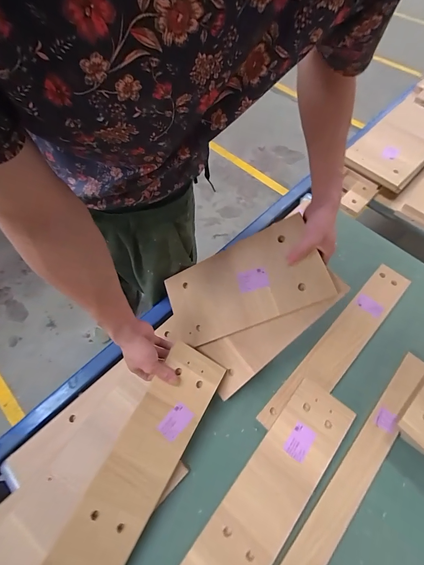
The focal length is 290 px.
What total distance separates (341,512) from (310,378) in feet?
0.744

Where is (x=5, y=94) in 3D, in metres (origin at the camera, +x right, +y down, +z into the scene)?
(-0.147, -0.134, 0.203)

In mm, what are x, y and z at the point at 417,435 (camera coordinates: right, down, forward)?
(371, 276, 533)

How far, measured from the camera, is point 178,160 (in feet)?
1.118

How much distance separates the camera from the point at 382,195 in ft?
2.850

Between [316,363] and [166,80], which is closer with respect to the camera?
[166,80]

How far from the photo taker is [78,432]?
0.573m

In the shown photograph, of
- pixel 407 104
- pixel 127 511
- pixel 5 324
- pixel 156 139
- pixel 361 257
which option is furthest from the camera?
pixel 5 324

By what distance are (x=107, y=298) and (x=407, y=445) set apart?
25.14 inches

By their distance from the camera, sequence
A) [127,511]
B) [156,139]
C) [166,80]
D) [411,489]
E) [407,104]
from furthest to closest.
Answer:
[407,104] → [411,489] → [127,511] → [156,139] → [166,80]

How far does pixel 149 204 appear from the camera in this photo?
1.578 feet

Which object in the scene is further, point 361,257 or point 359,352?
point 361,257

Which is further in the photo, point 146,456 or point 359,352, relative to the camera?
point 359,352

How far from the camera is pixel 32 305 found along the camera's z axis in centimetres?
138.6

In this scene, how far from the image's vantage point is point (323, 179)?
0.488 meters

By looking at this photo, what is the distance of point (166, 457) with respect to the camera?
1.689ft

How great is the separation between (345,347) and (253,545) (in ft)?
1.335

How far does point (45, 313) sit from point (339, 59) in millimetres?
1437

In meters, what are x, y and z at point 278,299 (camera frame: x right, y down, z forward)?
(0.121, 0.030, 0.533)

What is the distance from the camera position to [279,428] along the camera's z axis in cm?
57.0

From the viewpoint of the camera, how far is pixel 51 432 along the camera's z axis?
0.585 metres

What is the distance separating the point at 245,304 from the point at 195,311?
0.364 ft

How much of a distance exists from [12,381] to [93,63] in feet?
4.382
